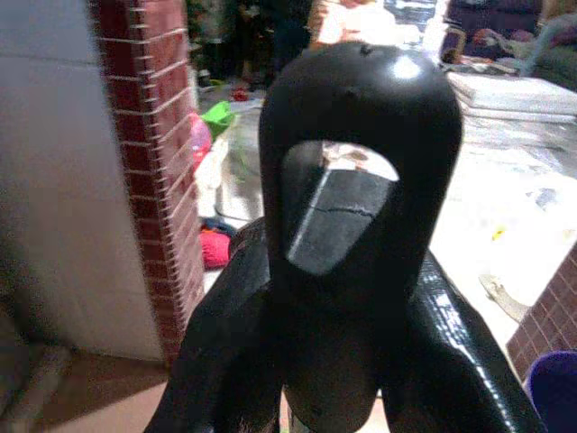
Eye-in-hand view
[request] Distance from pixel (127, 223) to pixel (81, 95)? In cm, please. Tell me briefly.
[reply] Around 23.1 cm.
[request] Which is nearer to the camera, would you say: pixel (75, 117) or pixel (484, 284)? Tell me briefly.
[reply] Pixel (75, 117) is closer to the camera.
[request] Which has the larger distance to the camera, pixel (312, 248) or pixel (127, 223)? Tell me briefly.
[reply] My answer is pixel (127, 223).
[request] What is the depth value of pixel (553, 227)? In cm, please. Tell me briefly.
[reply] 120.1 cm from the camera.
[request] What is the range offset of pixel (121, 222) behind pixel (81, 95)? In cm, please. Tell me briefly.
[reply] 12.8 cm.
